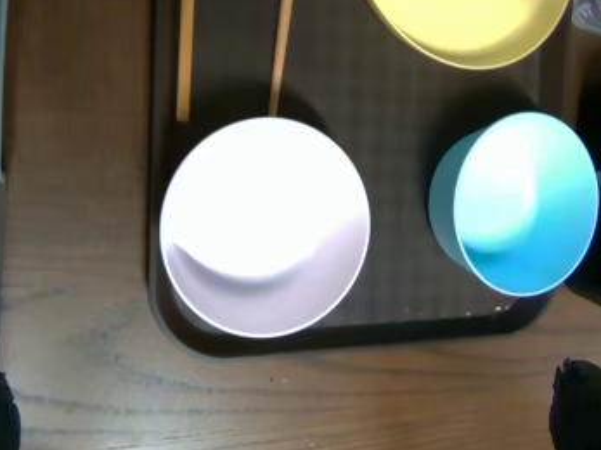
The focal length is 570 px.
Is the robot's tool lined up with the black tray at pixel (387, 101), allowing 40 millimeters of error?

no

